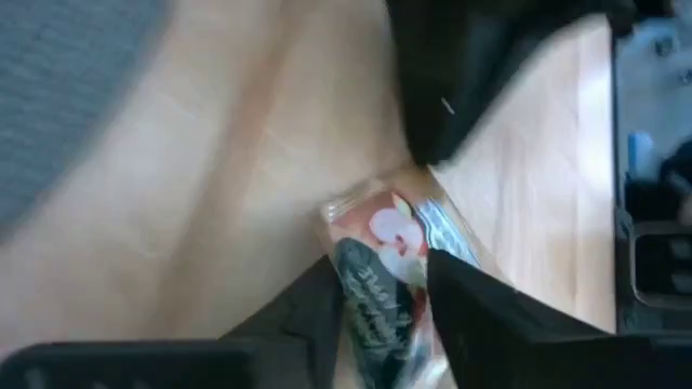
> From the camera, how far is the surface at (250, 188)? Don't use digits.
three inches
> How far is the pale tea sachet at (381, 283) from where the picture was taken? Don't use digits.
three inches
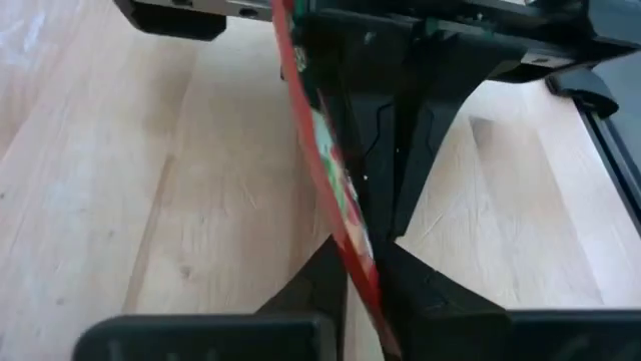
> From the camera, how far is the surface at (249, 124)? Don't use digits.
five inches
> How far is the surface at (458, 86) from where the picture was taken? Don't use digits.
four inches
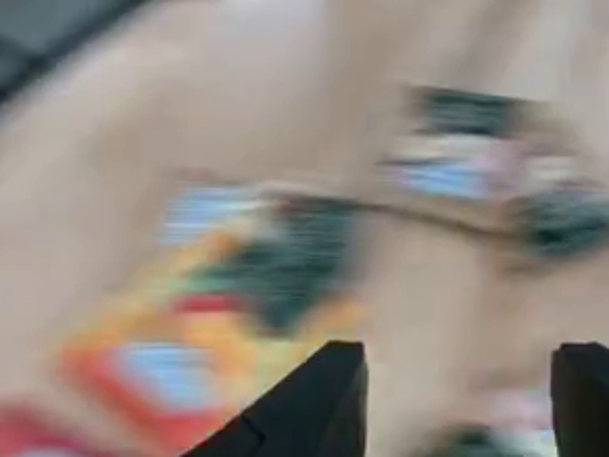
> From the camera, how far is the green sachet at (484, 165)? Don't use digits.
eleven inches
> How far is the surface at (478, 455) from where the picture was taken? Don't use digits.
eight inches
